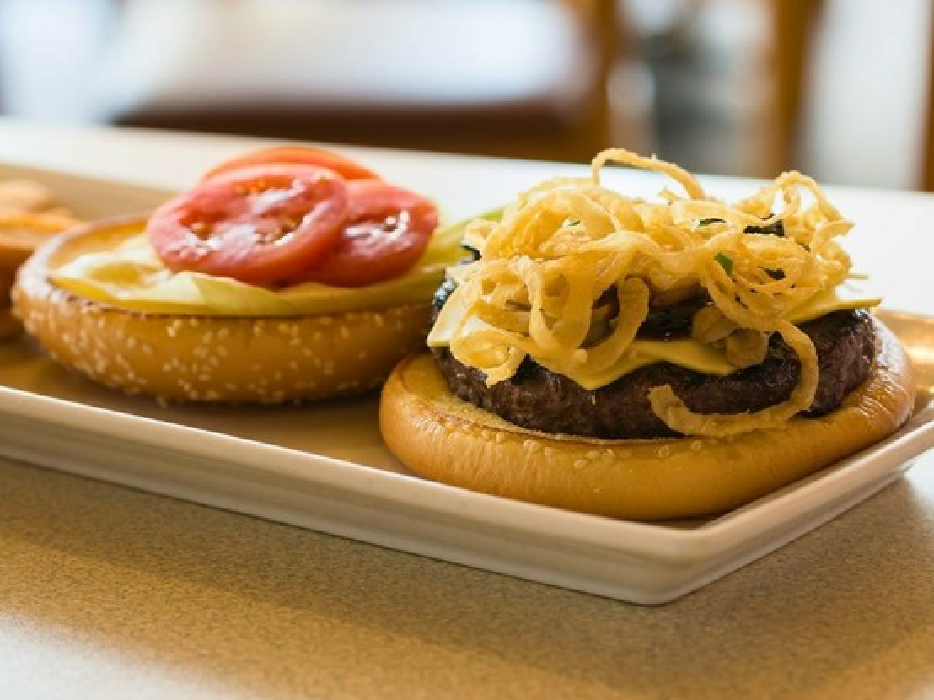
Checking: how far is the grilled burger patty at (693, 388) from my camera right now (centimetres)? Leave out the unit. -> 51.9
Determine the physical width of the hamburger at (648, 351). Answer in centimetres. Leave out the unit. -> 11.4
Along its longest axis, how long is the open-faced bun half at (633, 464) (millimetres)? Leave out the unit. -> 116
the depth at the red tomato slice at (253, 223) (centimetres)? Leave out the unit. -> 63.0
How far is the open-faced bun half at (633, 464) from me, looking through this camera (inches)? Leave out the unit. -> 20.2
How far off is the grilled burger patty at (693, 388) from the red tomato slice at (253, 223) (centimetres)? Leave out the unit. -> 16.3
